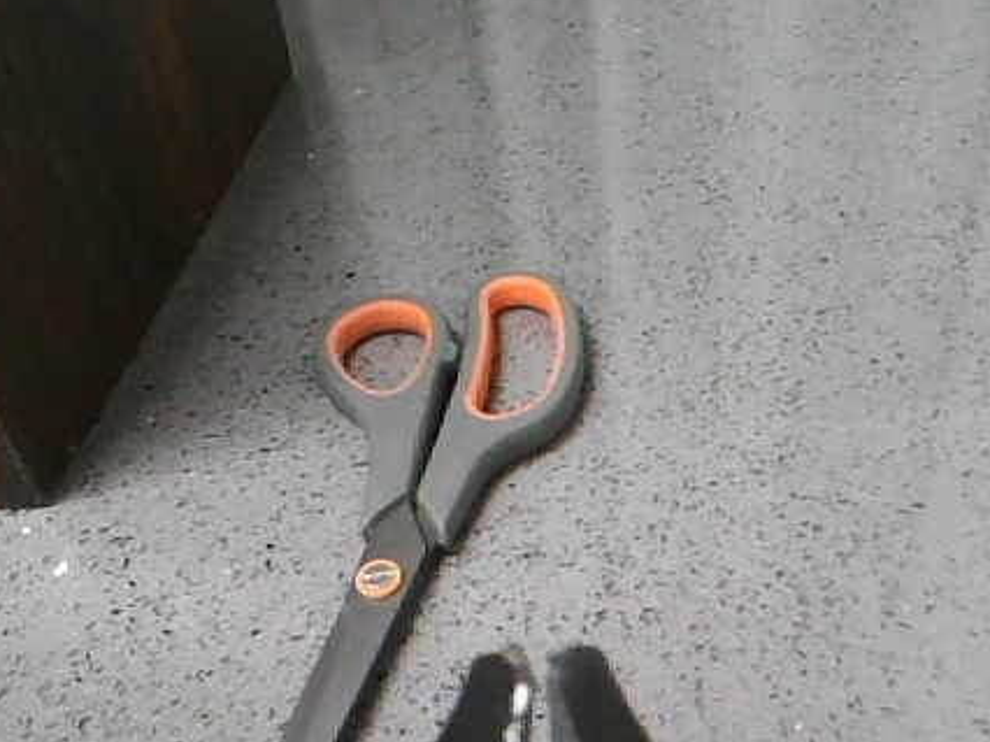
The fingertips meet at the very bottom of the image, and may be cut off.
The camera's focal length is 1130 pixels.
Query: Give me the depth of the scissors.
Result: It's 29.9 centimetres away.
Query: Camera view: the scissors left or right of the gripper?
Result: Hmm, left.
